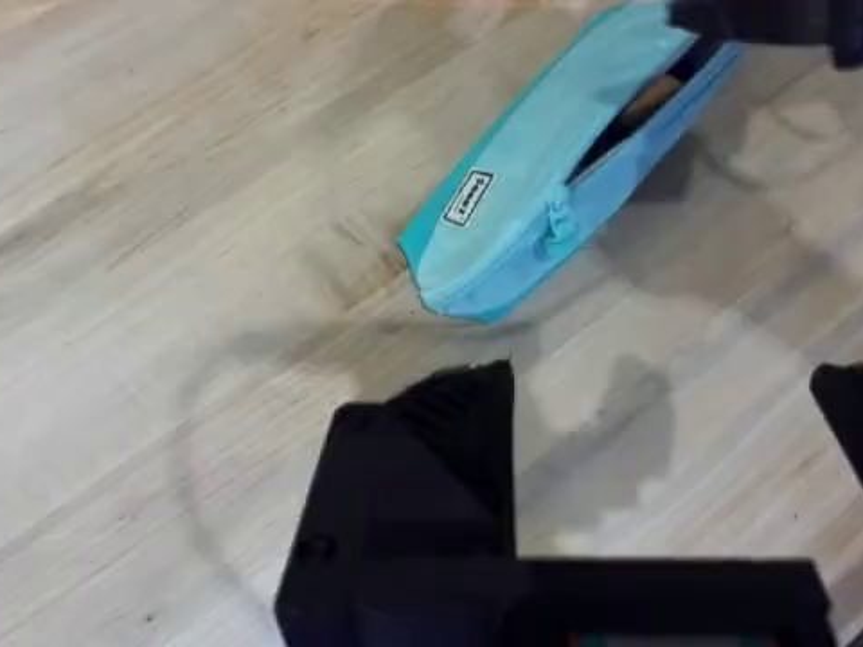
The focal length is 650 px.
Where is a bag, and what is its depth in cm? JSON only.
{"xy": [558, 171], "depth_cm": 32.1}
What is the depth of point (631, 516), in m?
0.402
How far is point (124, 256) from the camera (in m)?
0.358
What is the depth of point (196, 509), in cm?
35.6
